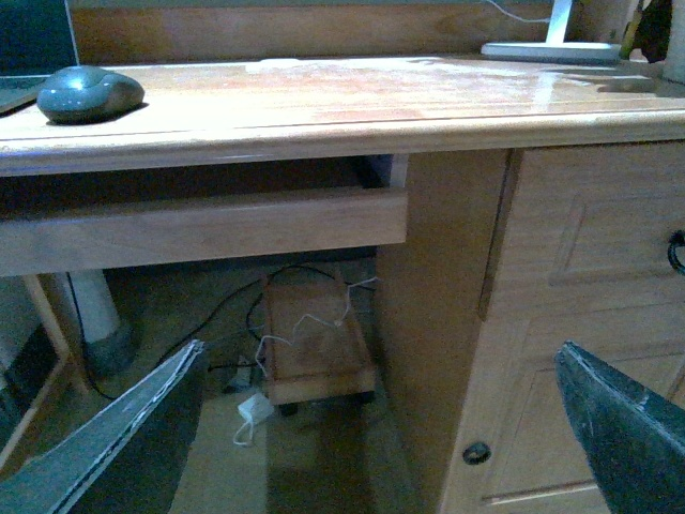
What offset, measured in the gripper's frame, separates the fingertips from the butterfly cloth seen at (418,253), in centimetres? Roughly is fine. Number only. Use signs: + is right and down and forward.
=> Butterfly cloth not visible
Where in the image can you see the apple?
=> No apple visible
